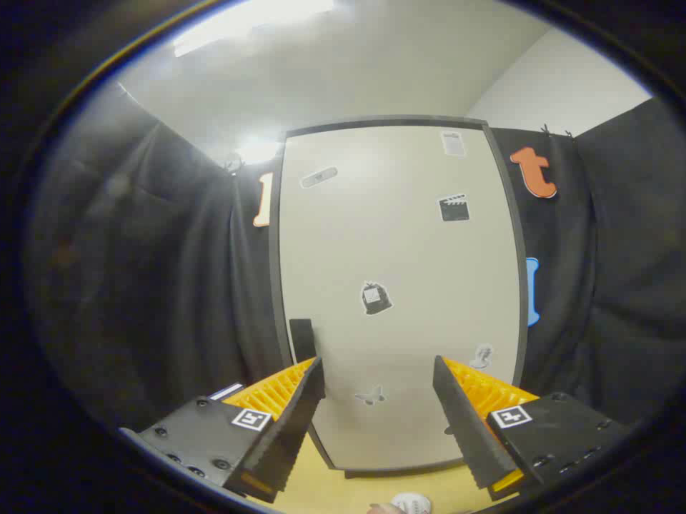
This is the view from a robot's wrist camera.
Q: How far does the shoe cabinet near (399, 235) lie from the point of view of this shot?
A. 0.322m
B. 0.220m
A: A. 0.322m
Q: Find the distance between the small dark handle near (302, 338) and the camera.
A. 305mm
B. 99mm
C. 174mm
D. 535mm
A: A. 305mm
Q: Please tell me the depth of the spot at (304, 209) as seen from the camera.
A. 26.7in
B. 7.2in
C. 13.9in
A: C. 13.9in
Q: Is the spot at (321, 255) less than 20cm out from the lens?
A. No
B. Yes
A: A. No
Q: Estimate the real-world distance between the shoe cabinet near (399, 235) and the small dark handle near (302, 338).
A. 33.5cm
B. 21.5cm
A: B. 21.5cm
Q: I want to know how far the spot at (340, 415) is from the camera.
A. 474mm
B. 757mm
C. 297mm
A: C. 297mm
